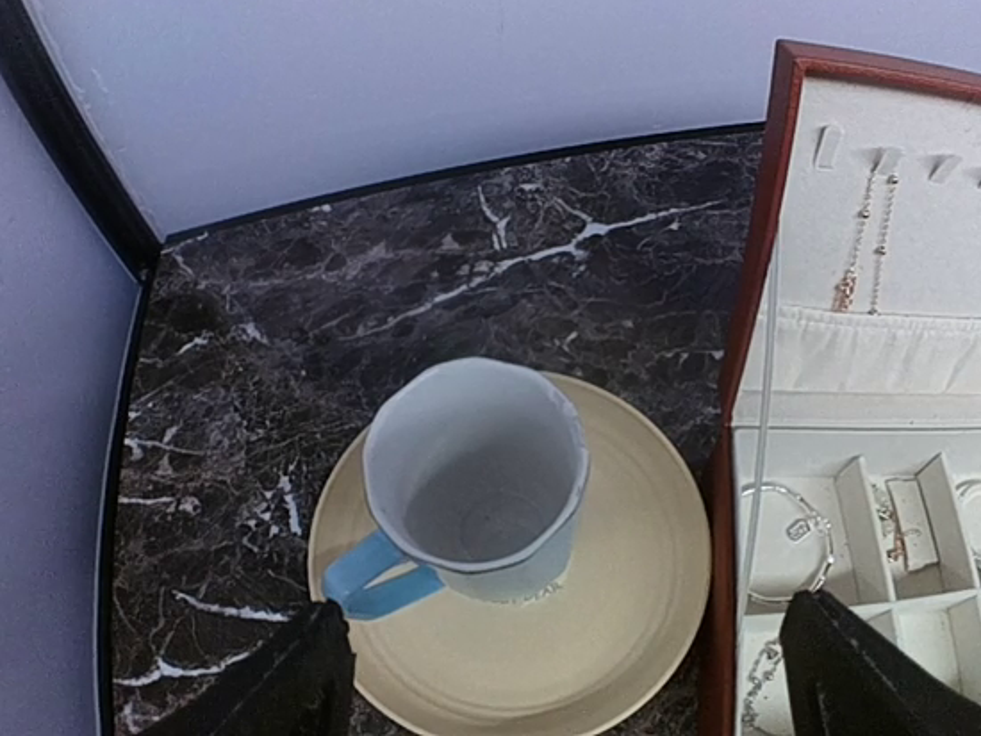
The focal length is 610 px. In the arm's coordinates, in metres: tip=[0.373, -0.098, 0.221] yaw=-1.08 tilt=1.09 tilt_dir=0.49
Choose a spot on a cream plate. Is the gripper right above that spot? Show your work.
Cream plate: pixel (564, 663)
Where the gripper would land: (573, 691)
Offset right in the picture ~ -0.004 m
Offset up in the picture ~ 0.014 m
Picture right, in the arm's axes = (cos(yaw), sin(yaw)) = (cos(-1.08), sin(-1.08)) = (0.471, -0.882)
Picture up, in the arm's axes = (-sin(yaw), cos(yaw)) = (0.882, 0.471)
Move = offset right * picture right + offset up * picture up = -0.004 * (0.471, -0.882) + 0.014 * (0.882, 0.471) = (0.010, 0.010) m
Target = tip + move = (0.373, -0.098) + (0.010, 0.010) = (0.383, -0.088) m
Length of the move = sqrt(0.010**2 + 0.010**2) = 0.014 m
Lined up (within 0.02 m)? 0.014 < 0.02, so yes
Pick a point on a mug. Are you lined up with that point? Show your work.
Mug: pixel (477, 460)
Where the gripper would land: (573, 691)
Offset right in the picture ~ -0.041 m
Offset up in the picture ~ 0.100 m
Picture right, in the arm's axes = (cos(yaw), sin(yaw)) = (cos(-1.08), sin(-1.08)) = (0.471, -0.882)
Picture up, in the arm's axes = (-sin(yaw), cos(yaw)) = (0.882, 0.471)
Move = offset right * picture right + offset up * picture up = -0.041 * (0.471, -0.882) + 0.100 * (0.882, 0.471) = (0.069, 0.083) m
Target = tip + move = (0.373, -0.098) + (0.069, 0.083) = (0.442, -0.015) m
Length of the move = sqrt(0.069**2 + 0.083**2) = 0.108 m
Lined up (within 0.02 m)? 0.108 >= 0.02, so no
